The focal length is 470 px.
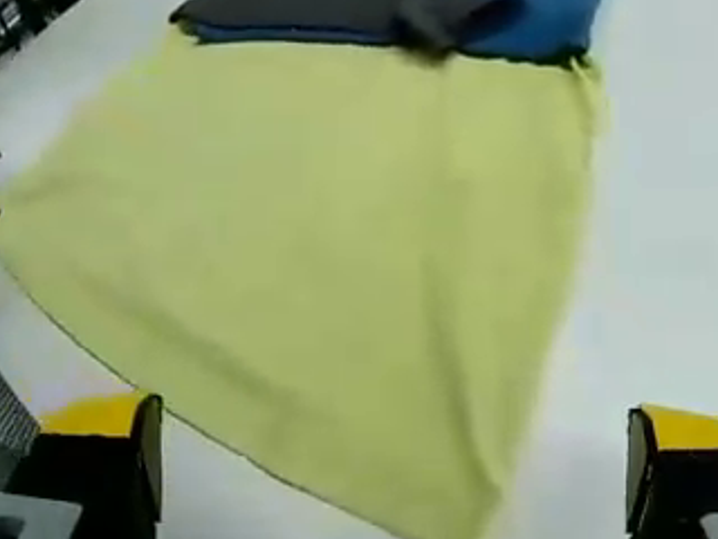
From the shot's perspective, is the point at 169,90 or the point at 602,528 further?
the point at 169,90

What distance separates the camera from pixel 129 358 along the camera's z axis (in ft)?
0.624

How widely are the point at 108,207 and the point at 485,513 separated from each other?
0.243 meters

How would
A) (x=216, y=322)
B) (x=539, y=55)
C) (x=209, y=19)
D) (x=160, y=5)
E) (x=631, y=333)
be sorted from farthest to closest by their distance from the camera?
(x=160, y=5) > (x=209, y=19) > (x=539, y=55) > (x=216, y=322) > (x=631, y=333)

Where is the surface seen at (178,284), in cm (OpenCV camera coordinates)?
(-8.2, 0.9, 20.6)

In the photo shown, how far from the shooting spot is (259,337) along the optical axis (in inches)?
7.16

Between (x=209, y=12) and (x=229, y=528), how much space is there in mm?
371

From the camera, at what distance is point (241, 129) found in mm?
256

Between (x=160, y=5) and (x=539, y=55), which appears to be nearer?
(x=539, y=55)

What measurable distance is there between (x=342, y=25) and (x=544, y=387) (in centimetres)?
25.9

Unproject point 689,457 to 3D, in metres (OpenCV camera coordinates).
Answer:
(0.066, 0.042, 0.075)

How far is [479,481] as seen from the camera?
13.6cm

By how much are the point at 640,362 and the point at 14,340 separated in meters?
0.295

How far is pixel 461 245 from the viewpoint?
184 millimetres

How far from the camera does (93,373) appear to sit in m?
0.191

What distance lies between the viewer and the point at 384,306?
17.7 cm

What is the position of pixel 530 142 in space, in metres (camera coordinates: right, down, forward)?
(0.080, -0.057, 0.204)

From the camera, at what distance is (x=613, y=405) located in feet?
0.450

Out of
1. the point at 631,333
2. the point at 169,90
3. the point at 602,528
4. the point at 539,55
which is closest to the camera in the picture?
the point at 602,528

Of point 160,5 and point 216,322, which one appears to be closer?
point 216,322

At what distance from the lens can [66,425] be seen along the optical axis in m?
0.089

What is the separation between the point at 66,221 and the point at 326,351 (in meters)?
0.194

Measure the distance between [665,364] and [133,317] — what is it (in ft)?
0.714
